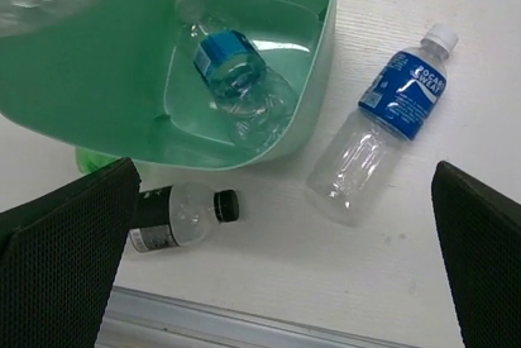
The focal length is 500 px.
Q1. How far ahead of the fingertips is the bottle @ (395, 106), measured along the gripper's pointing direction?
A1. Approx. 21.9cm.

Q2. Give the lateral move that would center the gripper on the bottle @ (395, 106).
A2. Just about 9.1cm right.

